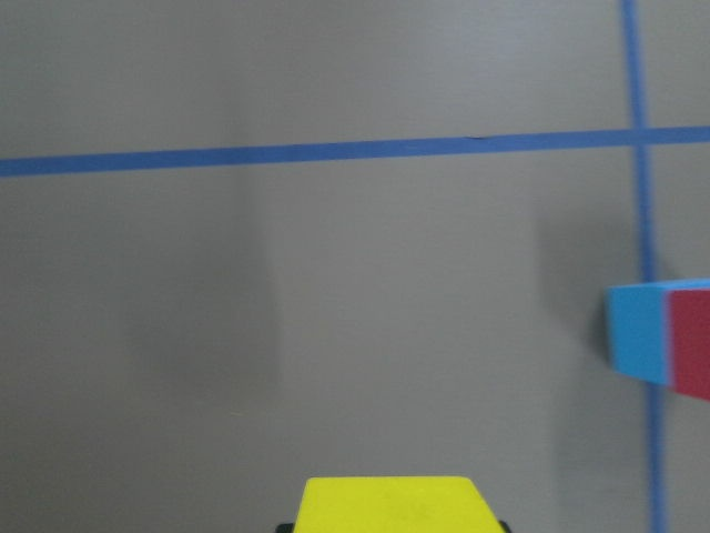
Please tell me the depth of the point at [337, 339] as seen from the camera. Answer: Around 0.290 m.
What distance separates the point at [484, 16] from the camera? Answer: Around 0.300 m.
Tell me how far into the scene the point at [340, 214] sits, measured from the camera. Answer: Around 0.292 m.
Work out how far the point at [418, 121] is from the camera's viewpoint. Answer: Around 0.296 m.
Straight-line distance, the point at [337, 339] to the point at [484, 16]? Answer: Around 0.206 m.
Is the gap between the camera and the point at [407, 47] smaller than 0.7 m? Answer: Yes.
